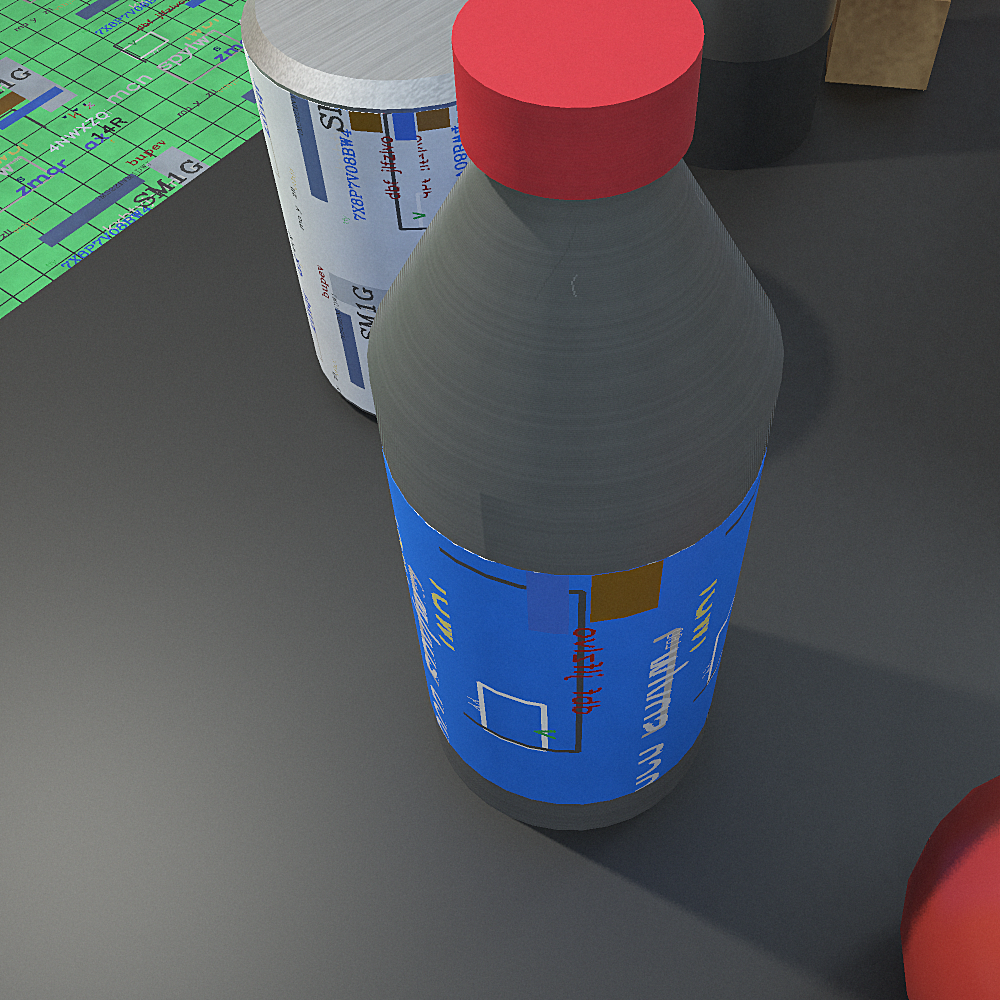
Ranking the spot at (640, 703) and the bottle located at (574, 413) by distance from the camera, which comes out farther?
The spot at (640, 703) is the farther one.
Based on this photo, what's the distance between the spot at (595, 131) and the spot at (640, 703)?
My estimate is 12cm.
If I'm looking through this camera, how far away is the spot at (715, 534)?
19cm.
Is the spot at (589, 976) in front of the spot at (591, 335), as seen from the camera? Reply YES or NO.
NO
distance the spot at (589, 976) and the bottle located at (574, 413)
That's roughly 14cm.
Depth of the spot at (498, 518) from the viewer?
The spot at (498, 518) sits about 17cm away.
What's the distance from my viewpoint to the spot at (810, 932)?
25cm or so.
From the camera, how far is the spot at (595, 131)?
Depth: 14cm.
